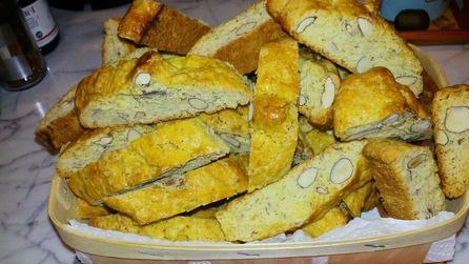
How much jaw opening does the bread slice at (159, 89) require? I need it in cm. 4.2
What's the overall length of the bread slice at (159, 89)? I need it in cm. 10.5
